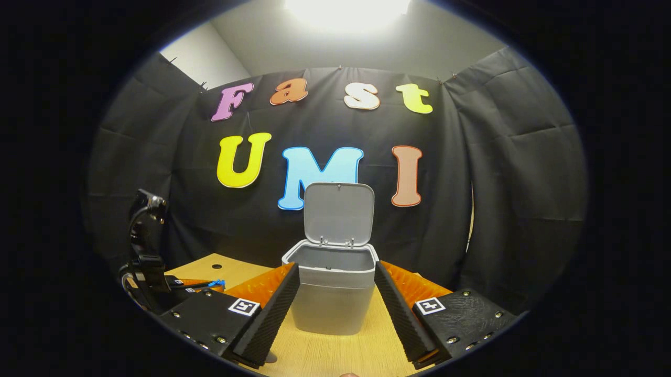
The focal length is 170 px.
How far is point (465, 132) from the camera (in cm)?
63.3
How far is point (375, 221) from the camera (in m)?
0.694
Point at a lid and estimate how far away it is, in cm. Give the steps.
Position in the image: (338, 207)
Edges: (303, 212), (373, 215)
Size in the image = √((373 − 303)² + (215 − 212)²) = 70 px
Actual size ≈ 19.3 cm
Depth = focal length × actual size ÷ size in the image = 170 × 19.3 ÷ 70 = 46.9 cm
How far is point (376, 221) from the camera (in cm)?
69.4
